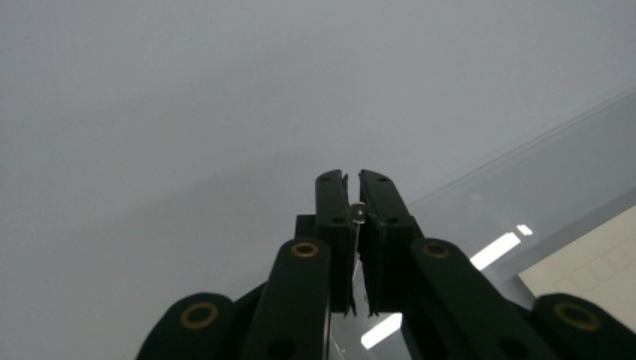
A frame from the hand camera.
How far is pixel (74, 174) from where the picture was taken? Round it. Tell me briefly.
21 cm or so.
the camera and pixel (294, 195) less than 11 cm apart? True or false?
false
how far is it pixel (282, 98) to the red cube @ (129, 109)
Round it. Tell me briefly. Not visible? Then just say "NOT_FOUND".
NOT_FOUND
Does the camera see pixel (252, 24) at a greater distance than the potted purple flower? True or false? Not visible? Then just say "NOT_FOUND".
NOT_FOUND
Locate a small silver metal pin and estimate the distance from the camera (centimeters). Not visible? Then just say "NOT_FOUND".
(359, 212), 10 cm
